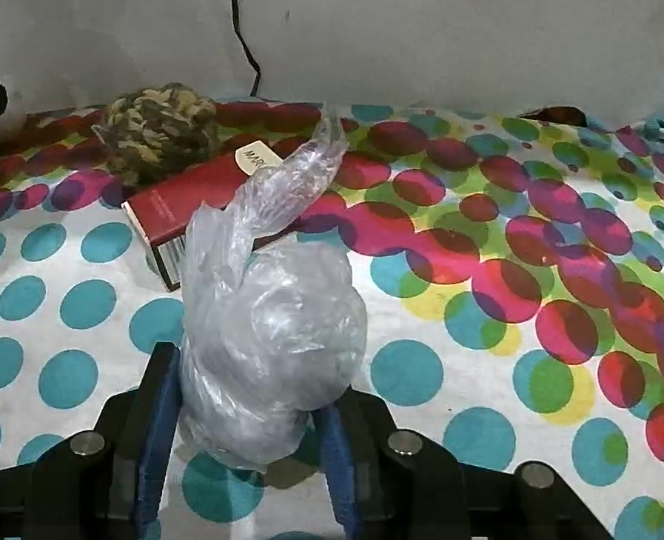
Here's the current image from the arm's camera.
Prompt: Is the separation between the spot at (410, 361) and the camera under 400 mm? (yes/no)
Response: yes

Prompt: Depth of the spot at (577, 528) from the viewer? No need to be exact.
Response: 6 cm

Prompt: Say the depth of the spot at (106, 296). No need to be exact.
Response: 17 cm

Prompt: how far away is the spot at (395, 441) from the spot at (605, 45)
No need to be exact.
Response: 27 cm

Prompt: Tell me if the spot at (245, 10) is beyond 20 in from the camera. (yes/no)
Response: no

